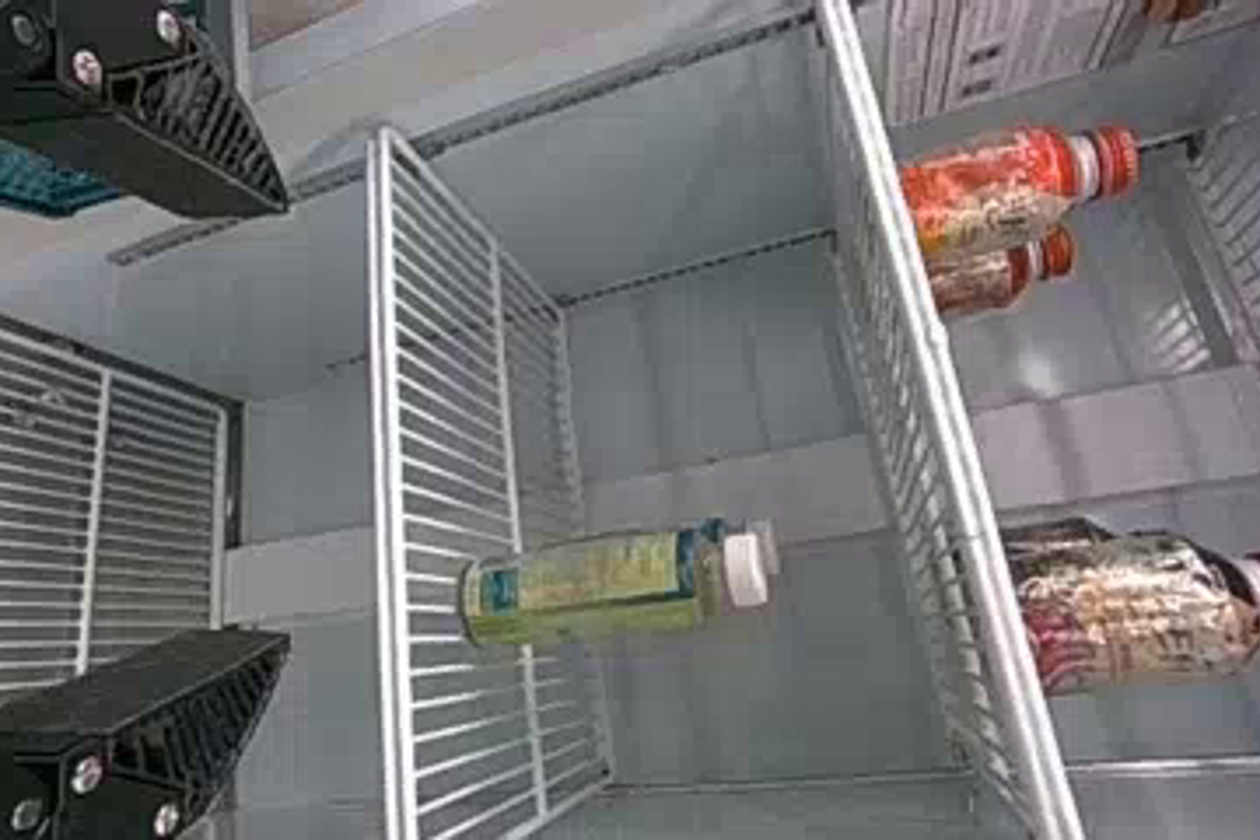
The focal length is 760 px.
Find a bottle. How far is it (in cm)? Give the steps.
Location: (992, 190)
Edges: (1008, 131), (1040, 234)
Apparent size = √((1040 − 1008)² + (234 − 131)²) = 108 px
Real size ≈ 5.9 cm
Distance = focal length × real size ÷ apparent size = 760 × 5.9 ÷ 108 = 41.5 cm
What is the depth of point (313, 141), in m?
0.516
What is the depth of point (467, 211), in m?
0.597
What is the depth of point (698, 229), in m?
0.677
